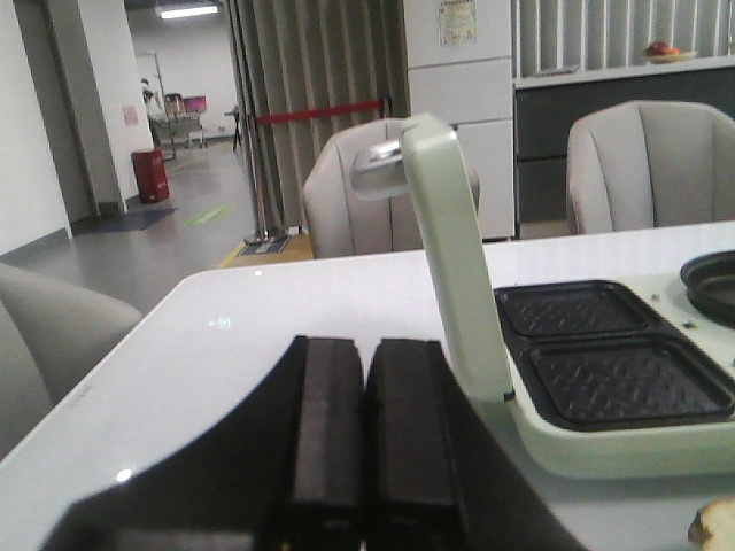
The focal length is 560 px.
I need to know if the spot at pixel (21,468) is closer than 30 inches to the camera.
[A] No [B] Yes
B

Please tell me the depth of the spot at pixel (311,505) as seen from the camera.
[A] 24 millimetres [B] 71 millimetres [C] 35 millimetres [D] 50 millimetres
B

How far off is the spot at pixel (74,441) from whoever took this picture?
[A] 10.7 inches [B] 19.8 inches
B

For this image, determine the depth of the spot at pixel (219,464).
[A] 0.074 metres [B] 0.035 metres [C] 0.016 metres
A

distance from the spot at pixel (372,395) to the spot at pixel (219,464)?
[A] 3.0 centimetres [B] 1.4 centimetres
A

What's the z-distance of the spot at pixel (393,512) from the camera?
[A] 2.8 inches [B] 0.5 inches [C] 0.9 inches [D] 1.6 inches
A

